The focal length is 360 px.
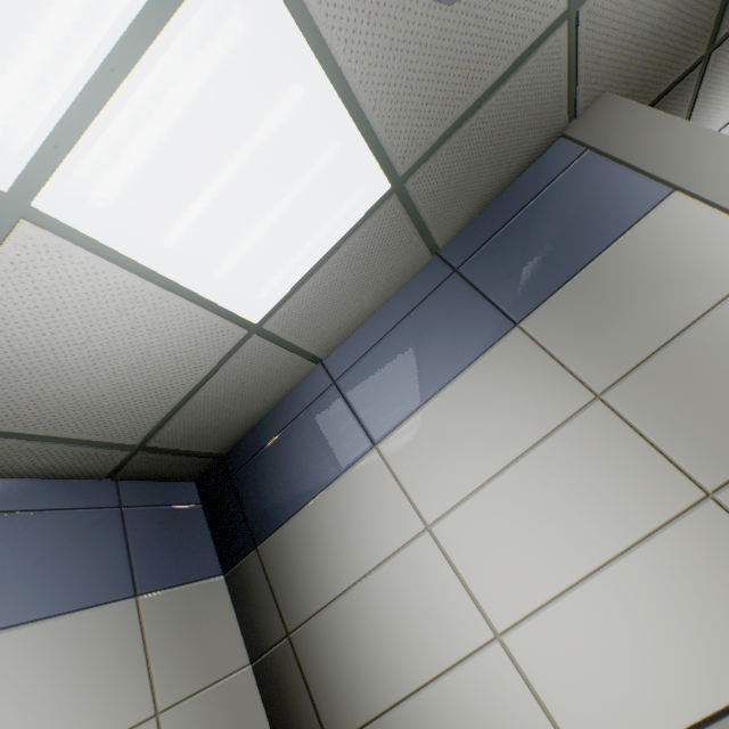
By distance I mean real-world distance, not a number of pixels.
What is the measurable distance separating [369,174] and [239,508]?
2.12m

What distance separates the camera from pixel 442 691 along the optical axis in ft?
5.17

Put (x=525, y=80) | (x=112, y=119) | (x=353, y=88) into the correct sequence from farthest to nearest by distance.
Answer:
(x=525, y=80)
(x=353, y=88)
(x=112, y=119)

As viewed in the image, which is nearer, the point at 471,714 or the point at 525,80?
the point at 471,714

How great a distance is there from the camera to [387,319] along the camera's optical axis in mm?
2266

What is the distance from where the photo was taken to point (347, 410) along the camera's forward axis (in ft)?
7.25

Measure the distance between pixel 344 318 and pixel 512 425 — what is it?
1109mm

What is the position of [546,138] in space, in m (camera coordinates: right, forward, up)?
(1.00, 2.01, 1.25)

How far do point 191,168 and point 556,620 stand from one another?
86.2 inches

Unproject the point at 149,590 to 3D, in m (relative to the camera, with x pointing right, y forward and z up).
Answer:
(-1.12, 1.90, -1.18)

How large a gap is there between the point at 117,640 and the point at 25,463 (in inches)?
36.9

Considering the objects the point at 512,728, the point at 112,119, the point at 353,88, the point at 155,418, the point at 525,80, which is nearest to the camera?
the point at 112,119

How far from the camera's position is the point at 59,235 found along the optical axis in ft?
3.92

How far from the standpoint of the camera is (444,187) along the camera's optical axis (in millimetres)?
1887

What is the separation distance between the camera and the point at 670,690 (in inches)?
49.9

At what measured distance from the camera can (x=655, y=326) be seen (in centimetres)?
160

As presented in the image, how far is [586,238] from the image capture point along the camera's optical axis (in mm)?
1843

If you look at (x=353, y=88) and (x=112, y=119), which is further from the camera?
(x=353, y=88)

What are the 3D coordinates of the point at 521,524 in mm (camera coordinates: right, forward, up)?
(696, 1619, -711)

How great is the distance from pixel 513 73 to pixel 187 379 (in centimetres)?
213

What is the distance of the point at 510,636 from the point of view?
4.99 ft

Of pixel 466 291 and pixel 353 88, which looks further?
pixel 466 291

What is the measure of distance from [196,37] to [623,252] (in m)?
1.89
